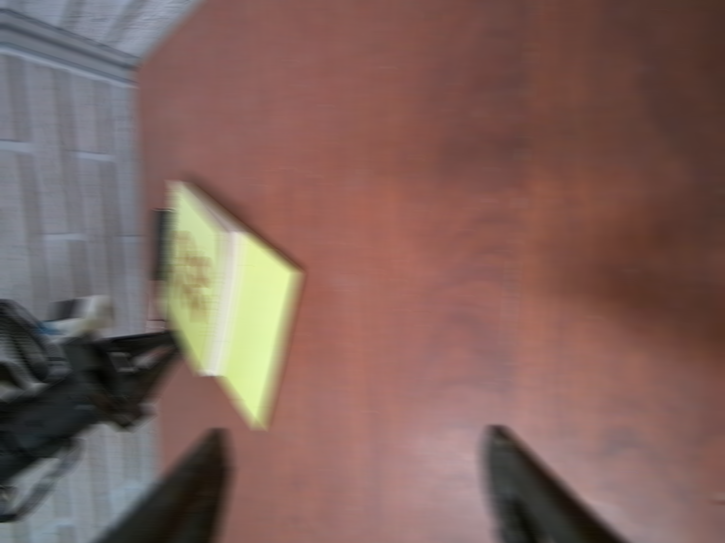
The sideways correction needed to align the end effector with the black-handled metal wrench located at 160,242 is 24.2 cm to the left.
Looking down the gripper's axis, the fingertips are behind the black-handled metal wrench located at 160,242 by 28.3 cm.
